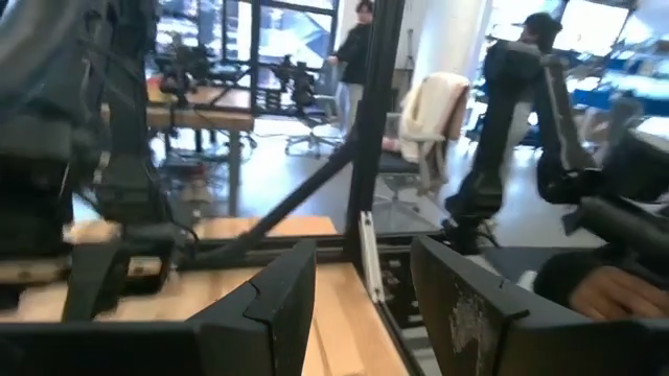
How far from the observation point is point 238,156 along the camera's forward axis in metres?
3.079

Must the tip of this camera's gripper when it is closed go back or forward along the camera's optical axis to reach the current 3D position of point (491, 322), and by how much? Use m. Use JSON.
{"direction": "back", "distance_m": 0.047}

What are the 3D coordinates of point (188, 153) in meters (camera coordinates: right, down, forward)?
(-1.324, -0.343, 3.023)

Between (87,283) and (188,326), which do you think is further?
(87,283)

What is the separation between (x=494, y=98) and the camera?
57.1 cm

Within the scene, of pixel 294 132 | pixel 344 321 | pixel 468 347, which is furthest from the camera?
pixel 294 132

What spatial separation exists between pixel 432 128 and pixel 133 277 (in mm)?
2178

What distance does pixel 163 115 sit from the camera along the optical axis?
61.69 inches

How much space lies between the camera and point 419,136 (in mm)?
2196

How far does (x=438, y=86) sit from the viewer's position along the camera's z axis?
2.237m

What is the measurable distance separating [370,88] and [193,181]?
242.7cm

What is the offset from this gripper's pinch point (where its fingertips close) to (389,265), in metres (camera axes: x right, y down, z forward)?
(0.094, 0.128, 0.559)

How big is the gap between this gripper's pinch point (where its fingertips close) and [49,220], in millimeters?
209

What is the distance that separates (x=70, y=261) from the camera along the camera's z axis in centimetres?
20.9

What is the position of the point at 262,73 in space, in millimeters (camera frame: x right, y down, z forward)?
(-586, -936, 2686)

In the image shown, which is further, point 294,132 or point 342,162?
point 294,132

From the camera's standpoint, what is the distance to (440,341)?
84 millimetres

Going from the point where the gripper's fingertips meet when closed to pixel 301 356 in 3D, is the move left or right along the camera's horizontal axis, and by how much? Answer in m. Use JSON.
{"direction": "left", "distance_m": 0.019}

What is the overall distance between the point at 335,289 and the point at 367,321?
81mm

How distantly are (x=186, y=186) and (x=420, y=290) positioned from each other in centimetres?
270.7

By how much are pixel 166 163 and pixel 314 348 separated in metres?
2.738

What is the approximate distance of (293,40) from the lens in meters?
3.455

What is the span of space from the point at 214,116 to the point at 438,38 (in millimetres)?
3271

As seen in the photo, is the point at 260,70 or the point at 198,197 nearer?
the point at 198,197

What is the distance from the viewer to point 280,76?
2.693m

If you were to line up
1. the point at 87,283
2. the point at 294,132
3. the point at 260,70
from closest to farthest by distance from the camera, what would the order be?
the point at 87,283, the point at 260,70, the point at 294,132

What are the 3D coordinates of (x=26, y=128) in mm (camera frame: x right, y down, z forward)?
(-176, -35, 191)
